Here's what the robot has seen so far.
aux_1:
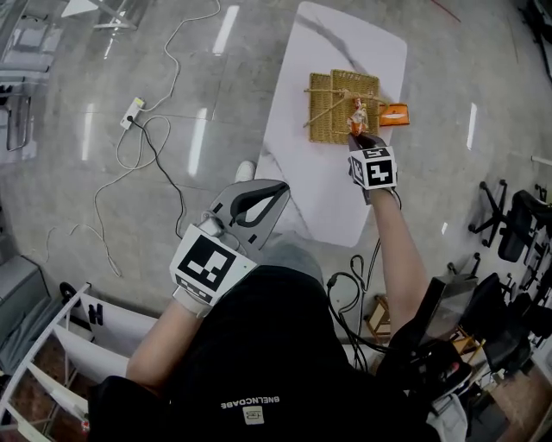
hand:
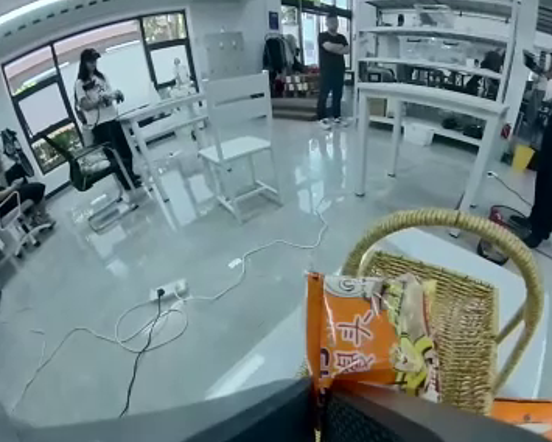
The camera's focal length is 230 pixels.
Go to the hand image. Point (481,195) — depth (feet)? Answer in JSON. {"result_ft": 4.9}
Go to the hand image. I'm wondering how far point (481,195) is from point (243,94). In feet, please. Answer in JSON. {"result_ft": 6.2}
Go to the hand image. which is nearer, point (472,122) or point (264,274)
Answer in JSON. {"result": "point (264,274)"}
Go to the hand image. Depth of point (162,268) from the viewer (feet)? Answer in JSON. {"result_ft": 4.4}
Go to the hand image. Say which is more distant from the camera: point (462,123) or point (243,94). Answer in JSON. {"result": "point (462,123)"}
